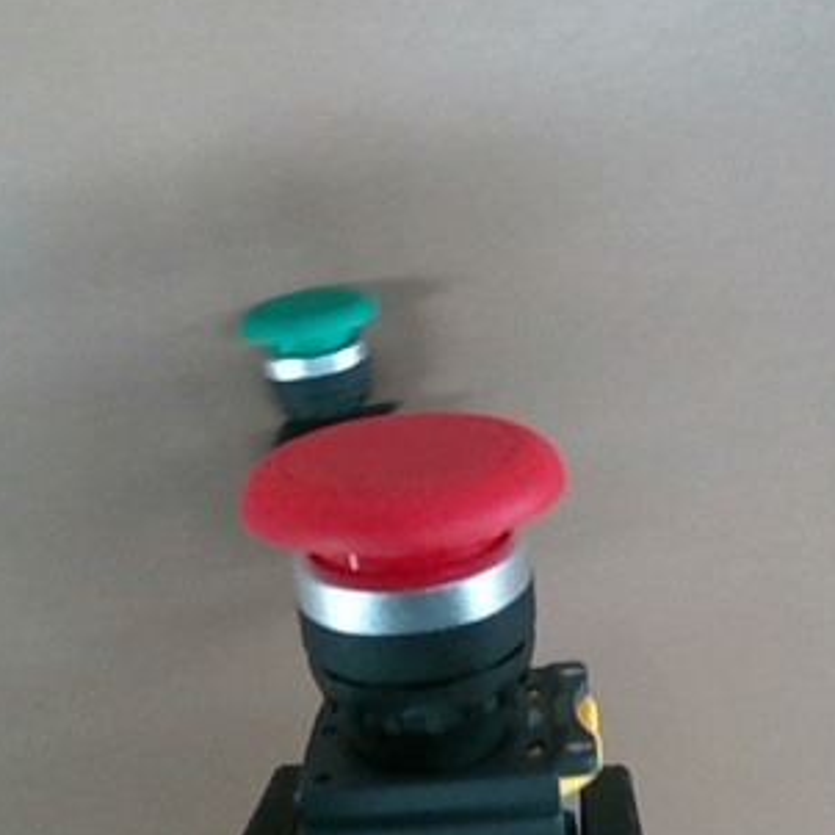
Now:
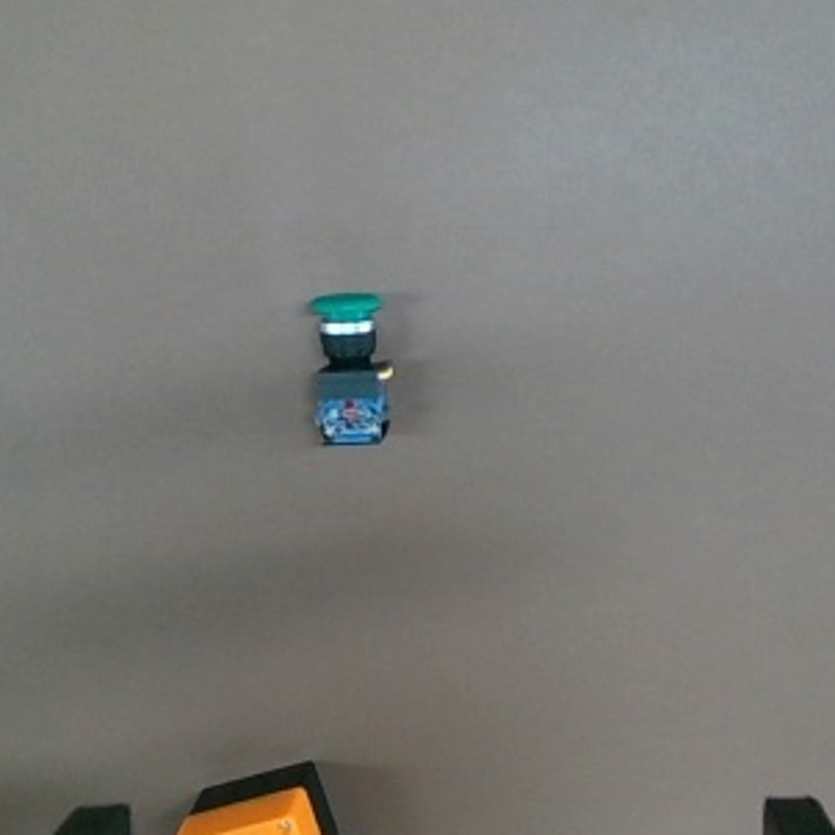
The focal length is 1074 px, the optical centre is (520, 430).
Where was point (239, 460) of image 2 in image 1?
[158, 587]
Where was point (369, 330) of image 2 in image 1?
[358, 364]
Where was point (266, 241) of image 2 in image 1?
[148, 213]
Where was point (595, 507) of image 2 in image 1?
[764, 609]
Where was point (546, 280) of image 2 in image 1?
[663, 238]
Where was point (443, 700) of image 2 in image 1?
out of view
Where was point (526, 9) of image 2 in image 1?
out of view
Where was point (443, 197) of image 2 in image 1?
[464, 101]
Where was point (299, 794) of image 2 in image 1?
out of view
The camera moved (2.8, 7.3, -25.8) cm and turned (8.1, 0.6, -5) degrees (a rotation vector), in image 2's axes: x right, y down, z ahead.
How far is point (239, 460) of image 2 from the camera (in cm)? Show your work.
Match in image 1: (158, 587)
Lens distortion: small
Corrected for the turn = (158, 587) rotated by (-8.1, -0.6, 5) degrees = (115, 713)
Disparity in y = 713 − 460 = 253 px
Pixels from centre = 713 − 430 = 283 px
Depth = (focal length × move down − pixels from centre × move ahead) / disparity = (1074 × 7.3 − 283 × (-25.8)) / 253 = (7840.2 − (-7301.4)) / 253 = 15141.6 / 253 = 59.8 cm
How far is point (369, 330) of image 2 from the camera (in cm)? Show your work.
Match in image 1: (358, 364)
Lens distortion: small
Corrected for the turn = (358, 364) rotated by (-8.1, -0.6, 5) degrees = (346, 502)
Disparity in y = 502 − 330 = 172 px
Pixels from centre = 502 − 430 = 72 px
Depth = (focal length × move down − pixels from centre × move ahead) / disparity = (1074 × 7.3 − 72 × (-25.8)) / 172 = (7840.2 − (-1857.6)) / 172 = 9697.8 / 172 = 56.4 cm
